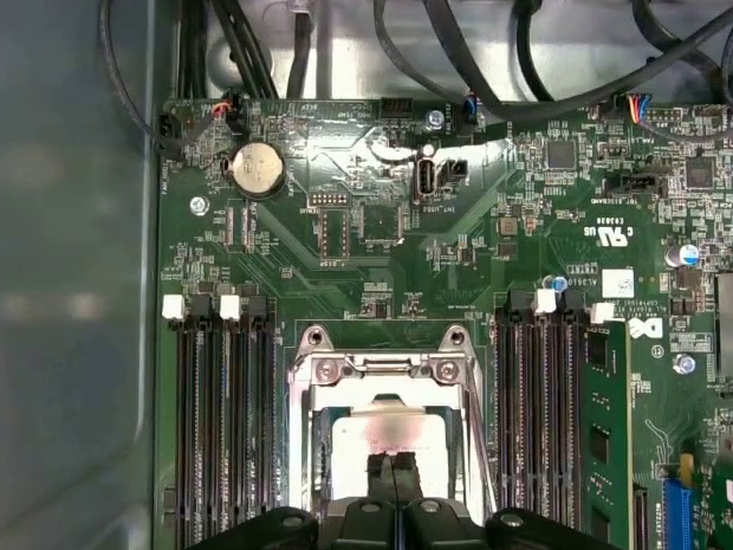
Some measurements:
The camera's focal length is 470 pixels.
Prompt: depth of the cpu seen at <383, 434>
[cm] Reply in plain English.
Response: From where the picture was taken, the cpu seen at <383, 434> is about 17.4 cm away.

Prompt: Which is the more distant of the spot at pixel <62, 534> and the spot at pixel <661, 428>? Reply in plain English.
Response: Of the spot at pixel <62, 534> and the spot at pixel <661, 428>, the more remote from the camera is the spot at pixel <661, 428>.

Prompt: From where this photo was taken, how far away is the green memory stick seen at <604, 440>, in cm? Reply in plain English.
Response: From where the picture was taken, the green memory stick seen at <604, 440> is about 16.5 cm away.

